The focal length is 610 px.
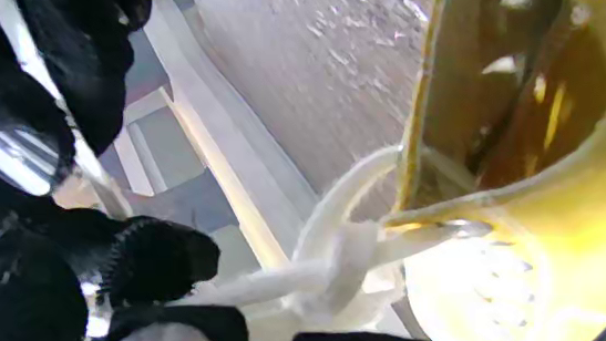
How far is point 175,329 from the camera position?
0.311ft

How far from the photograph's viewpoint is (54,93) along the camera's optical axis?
0.145m

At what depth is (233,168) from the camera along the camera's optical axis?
29.05 inches

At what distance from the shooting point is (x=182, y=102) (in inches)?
33.97

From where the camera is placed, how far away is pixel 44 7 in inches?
5.55

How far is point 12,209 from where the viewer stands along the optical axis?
0.518 feet

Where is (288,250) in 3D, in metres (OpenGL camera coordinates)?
(-0.016, -0.084, -0.628)

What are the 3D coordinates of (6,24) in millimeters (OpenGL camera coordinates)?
(-71, 35, -142)

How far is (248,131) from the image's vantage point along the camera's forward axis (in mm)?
779

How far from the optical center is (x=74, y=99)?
15.0 centimetres

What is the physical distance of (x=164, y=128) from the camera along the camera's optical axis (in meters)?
0.829
